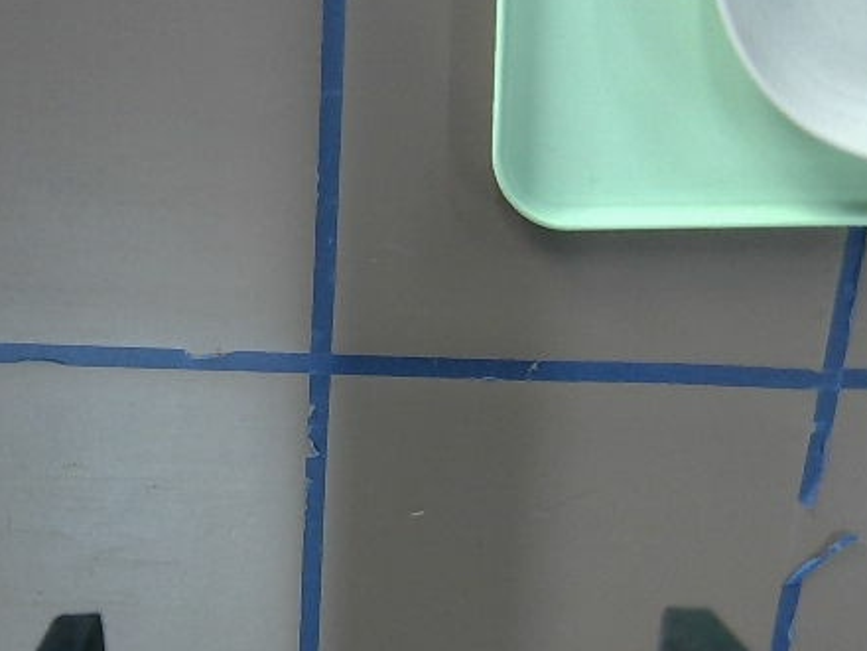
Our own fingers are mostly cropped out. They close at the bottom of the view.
How far would my fingertips travel in a straight line to get to the plate at (816,10)? 36.8 cm
